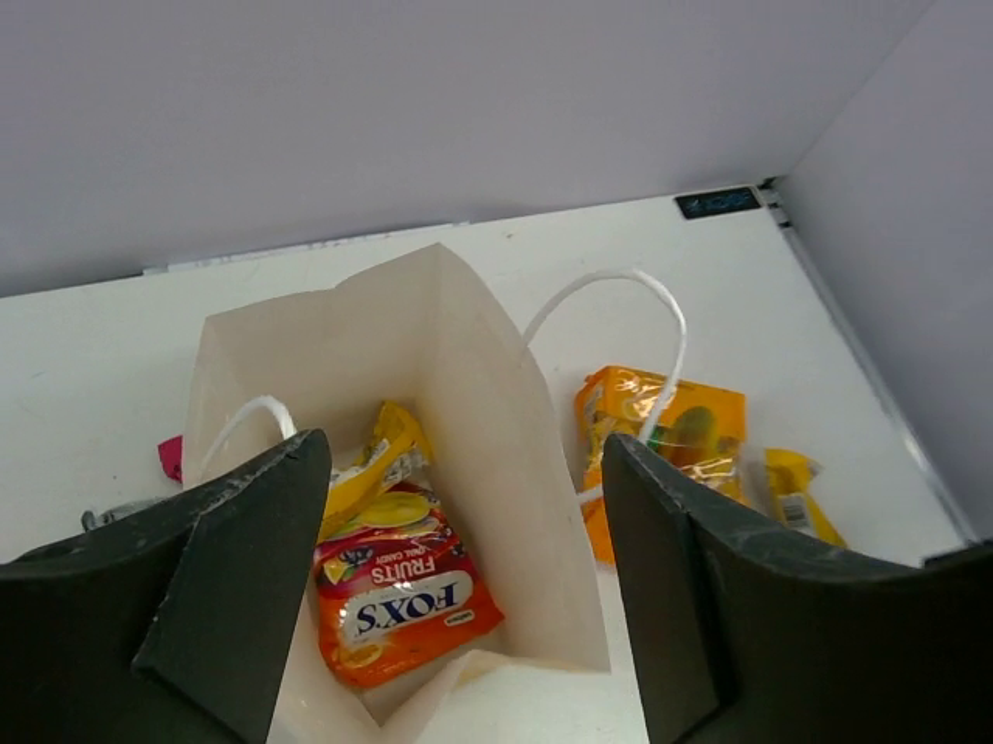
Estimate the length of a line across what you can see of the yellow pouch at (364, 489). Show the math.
Actual size: about 10.5 cm
Edge pixels: (332, 534), (415, 420)
Apparent size = sqrt((415 - 332)^2 + (534 - 420)^2) = 141 px
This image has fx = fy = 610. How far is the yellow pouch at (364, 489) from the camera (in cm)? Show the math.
Depth = focal length * actual size / apparent size = 610 * 10.5 / 141 = 45.4 cm
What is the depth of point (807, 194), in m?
0.72
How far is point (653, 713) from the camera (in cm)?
10.4
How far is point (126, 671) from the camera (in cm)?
6.8
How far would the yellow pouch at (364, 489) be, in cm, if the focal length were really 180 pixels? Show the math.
Depth = focal length * actual size / apparent size = 180 * 10.5 / 141 = 13.4 cm
